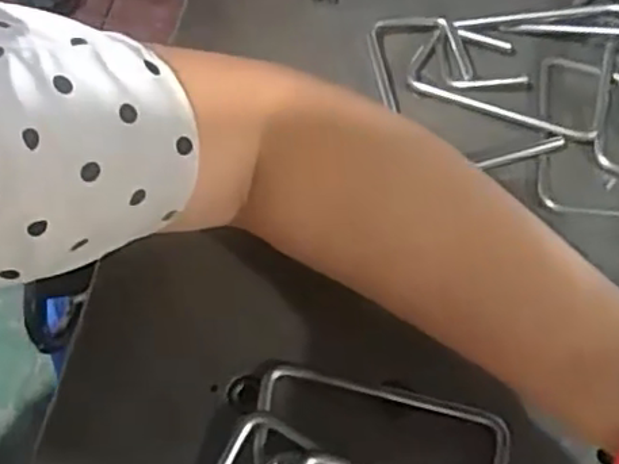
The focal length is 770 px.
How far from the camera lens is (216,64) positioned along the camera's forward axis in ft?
1.079

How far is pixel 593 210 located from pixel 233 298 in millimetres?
190

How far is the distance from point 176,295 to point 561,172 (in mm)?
210

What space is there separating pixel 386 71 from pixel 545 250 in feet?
0.637

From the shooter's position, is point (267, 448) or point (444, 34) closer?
point (267, 448)

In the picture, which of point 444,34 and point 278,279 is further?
point 444,34

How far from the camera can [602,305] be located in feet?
0.881

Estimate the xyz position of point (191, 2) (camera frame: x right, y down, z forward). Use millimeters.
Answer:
(-76, -149, 485)

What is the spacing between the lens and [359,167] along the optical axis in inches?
11.81

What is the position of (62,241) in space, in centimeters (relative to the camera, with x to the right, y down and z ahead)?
(-9.2, 0.3, 28.2)

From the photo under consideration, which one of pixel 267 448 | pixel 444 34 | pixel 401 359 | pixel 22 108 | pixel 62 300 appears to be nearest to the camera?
pixel 22 108

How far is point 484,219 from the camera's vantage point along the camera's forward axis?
11.27 inches

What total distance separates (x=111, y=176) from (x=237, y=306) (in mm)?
111

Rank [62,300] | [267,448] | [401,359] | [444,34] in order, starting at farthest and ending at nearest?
1. [62,300]
2. [444,34]
3. [401,359]
4. [267,448]

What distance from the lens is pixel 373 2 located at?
1.529ft

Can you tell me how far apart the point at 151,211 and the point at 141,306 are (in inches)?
2.92

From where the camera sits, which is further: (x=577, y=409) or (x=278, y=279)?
(x=278, y=279)

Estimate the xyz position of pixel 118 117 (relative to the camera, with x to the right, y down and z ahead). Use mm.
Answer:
(-71, -43, 279)

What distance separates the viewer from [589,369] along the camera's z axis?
26.6 cm

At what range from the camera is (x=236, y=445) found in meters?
0.321

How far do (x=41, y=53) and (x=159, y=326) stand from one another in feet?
0.477

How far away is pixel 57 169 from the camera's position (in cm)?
26.3

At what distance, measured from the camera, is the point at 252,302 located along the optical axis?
369 millimetres
